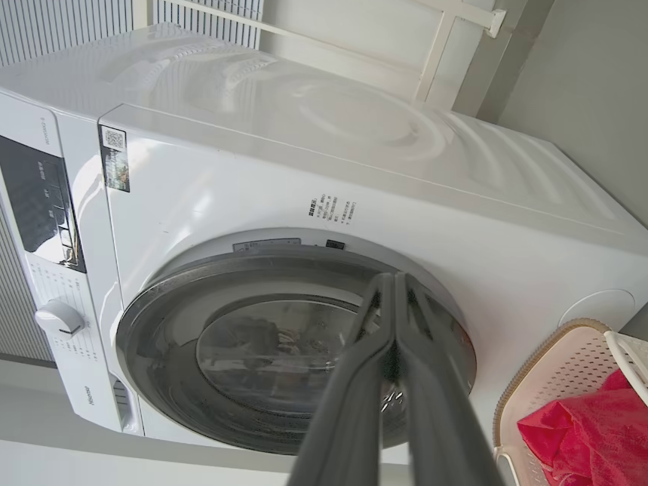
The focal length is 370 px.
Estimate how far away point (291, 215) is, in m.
0.39
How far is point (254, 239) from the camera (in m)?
0.38
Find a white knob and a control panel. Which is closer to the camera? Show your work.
White knob: pixel (59, 319), depth ≈ 44.5 cm
Control panel: pixel (36, 195), depth ≈ 36.7 cm
Comparison: 36.7 < 44.5
Answer: control panel
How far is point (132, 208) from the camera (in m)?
0.38
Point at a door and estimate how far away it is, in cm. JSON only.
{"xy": [158, 376], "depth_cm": 48.3}
